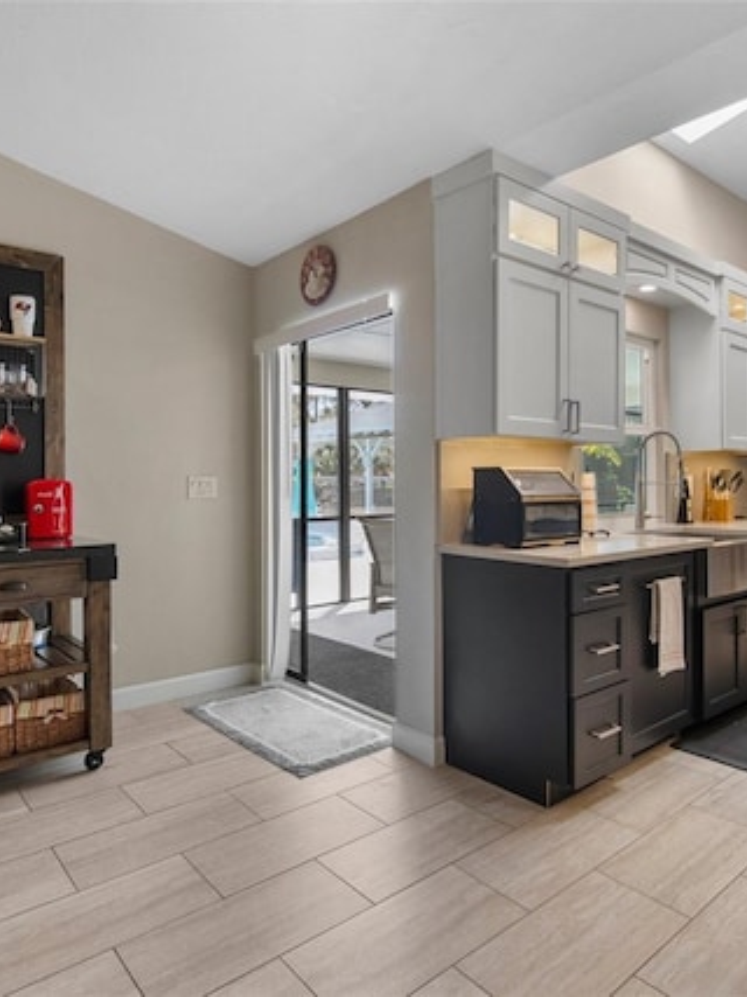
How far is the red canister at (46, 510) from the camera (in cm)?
311.1
